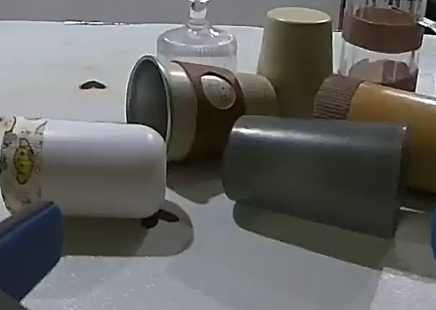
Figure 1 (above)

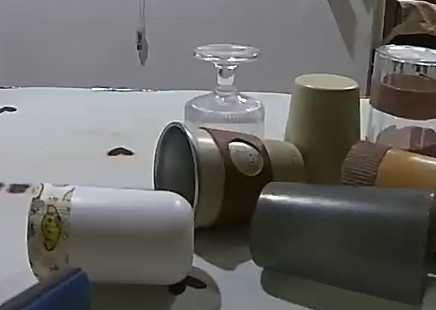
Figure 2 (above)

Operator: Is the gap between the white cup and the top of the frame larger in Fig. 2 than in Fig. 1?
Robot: yes
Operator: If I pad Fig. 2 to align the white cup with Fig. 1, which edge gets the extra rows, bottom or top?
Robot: bottom
